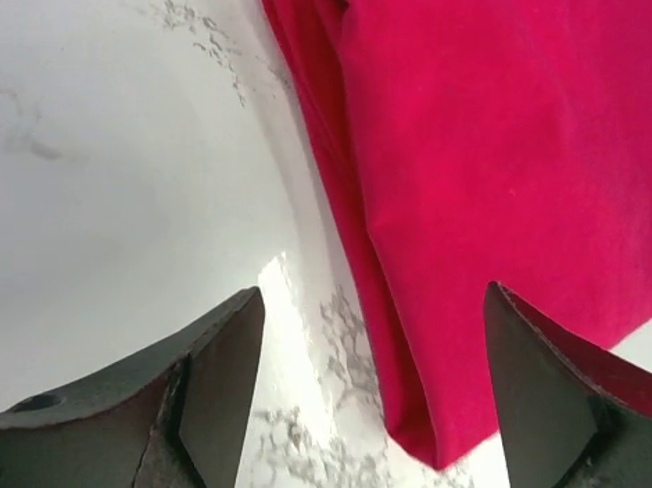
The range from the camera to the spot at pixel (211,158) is 7.0 inches.
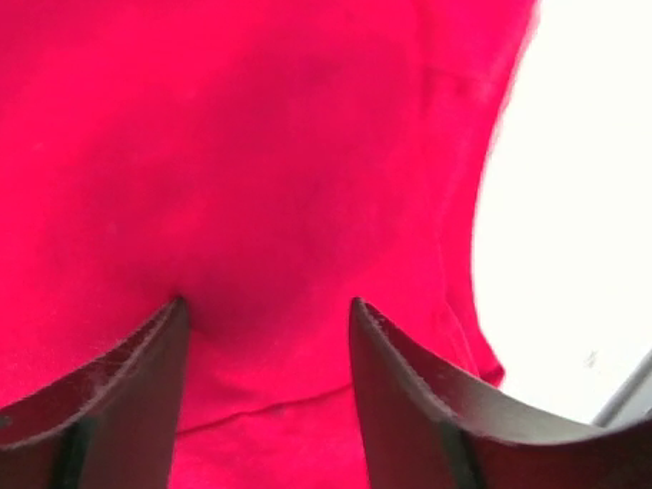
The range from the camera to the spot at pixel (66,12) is 5.0 inches.
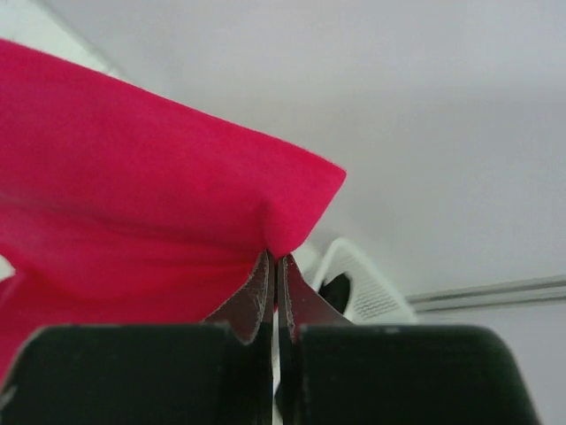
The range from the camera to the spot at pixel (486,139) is 15.5 inches.
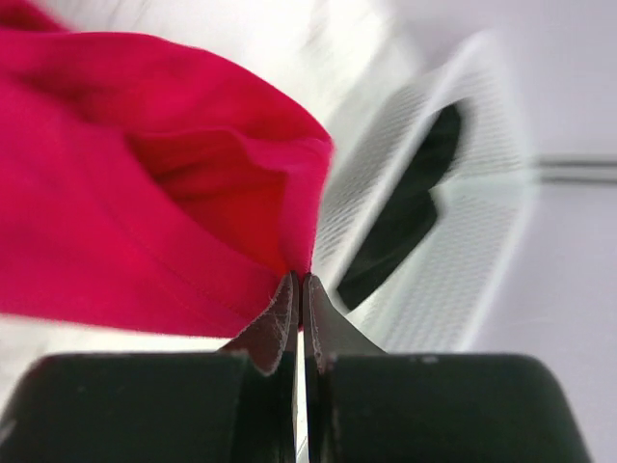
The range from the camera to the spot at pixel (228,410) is 1.2 inches.
